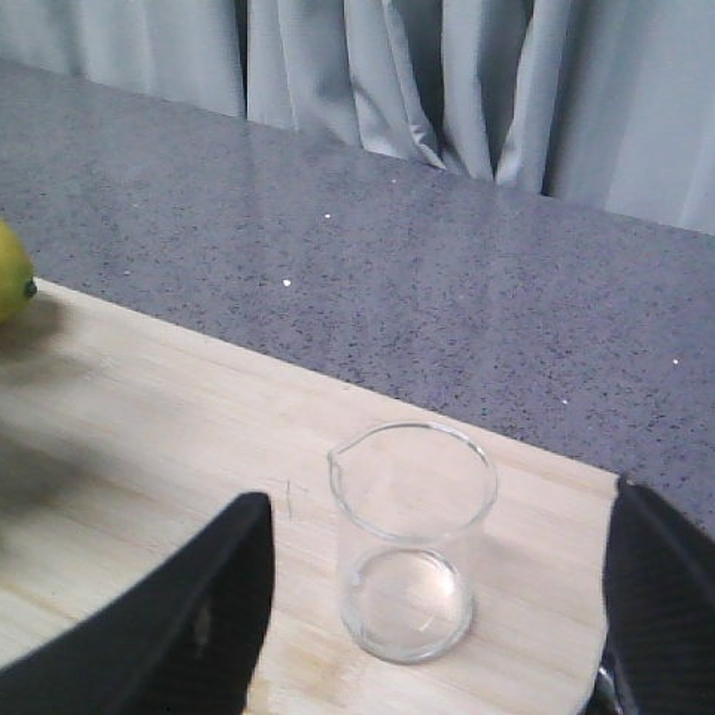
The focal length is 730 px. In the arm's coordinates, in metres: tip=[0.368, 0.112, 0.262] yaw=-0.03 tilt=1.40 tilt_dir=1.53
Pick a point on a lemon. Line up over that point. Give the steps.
Lemon: pixel (0, 264)
Where the gripper would land: below the picture
Error right in the picture ≈ -0.194 m
Error up in the picture ≈ 0.217 m
Picture right, in the arm's axes = (cos(yaw), sin(yaw)) = (cos(-0.03), sin(-0.03)) = (1.000, -0.030)
Picture up, in the arm's axes = (-sin(yaw), cos(yaw)) = (0.030, 1.000)
Move = error right × picture right + error up × picture up = -0.194 × (1.000, -0.030) + 0.217 × (0.030, 1.000) = (-0.187, 0.223) m
Goal = tip + move = (0.368, 0.112) + (-0.187, 0.223) = (0.181, 0.335) m
Length of the move = √((-0.187)² + 0.223²) = 0.291 m
Lined up to begin with (within 0.02 m)? 0.291 ≥ 0.02, so no
